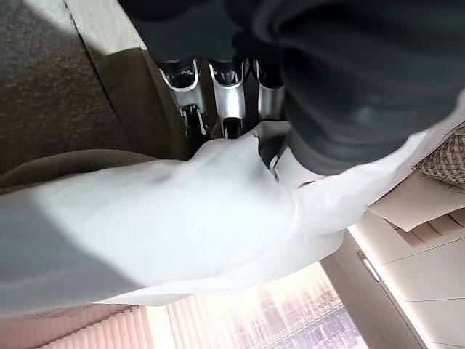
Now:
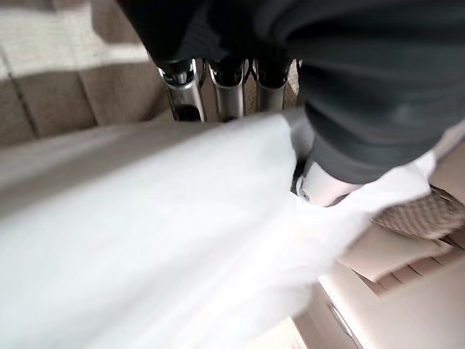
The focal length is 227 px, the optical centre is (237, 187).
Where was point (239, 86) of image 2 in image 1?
on the gripper
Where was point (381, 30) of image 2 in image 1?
on the gripper
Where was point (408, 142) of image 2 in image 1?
on the gripper
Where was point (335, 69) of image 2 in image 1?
on the gripper
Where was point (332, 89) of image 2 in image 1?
on the gripper
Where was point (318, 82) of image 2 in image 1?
on the gripper
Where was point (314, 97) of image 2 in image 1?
on the gripper
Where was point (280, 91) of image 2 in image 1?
on the gripper
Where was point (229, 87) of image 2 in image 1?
on the gripper
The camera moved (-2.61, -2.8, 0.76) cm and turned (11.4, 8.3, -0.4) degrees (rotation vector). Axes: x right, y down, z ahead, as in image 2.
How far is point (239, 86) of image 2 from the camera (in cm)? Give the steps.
Match in image 1: it moves with the camera, so can't triangulate
Depth ≈ 10.8 cm
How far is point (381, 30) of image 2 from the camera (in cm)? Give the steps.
Match in image 1: it moves with the camera, so can't triangulate
Depth ≈ 4.6 cm
